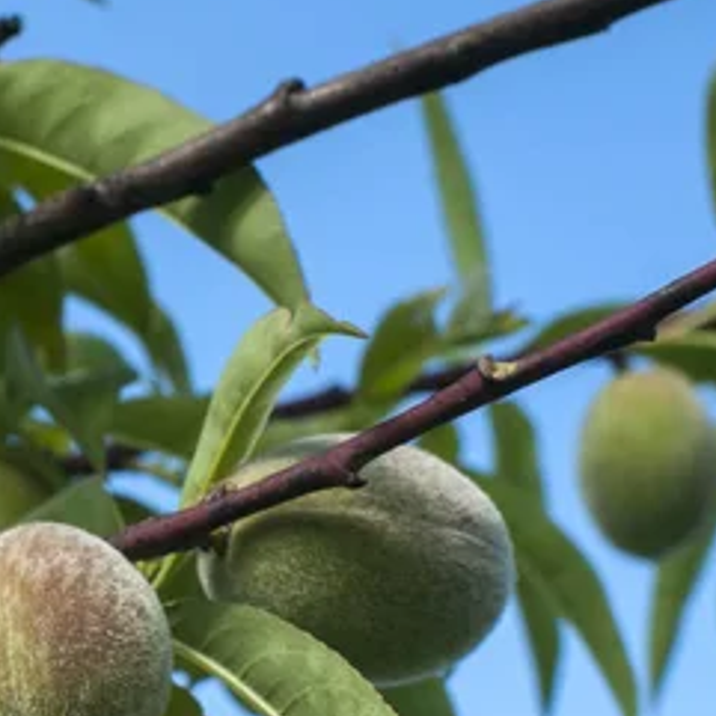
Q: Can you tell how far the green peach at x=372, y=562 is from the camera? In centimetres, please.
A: Roughly 39.8cm.
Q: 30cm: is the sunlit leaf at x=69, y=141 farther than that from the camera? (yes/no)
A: yes
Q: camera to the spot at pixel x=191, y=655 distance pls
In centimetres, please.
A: The spot at pixel x=191, y=655 sits about 39.4cm away.
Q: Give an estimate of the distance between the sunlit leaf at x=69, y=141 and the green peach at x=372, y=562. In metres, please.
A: It's about 0.112m.
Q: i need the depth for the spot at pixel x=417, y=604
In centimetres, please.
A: About 40.1cm.
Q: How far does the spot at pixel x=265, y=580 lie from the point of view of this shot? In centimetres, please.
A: I'd say 40.3cm.
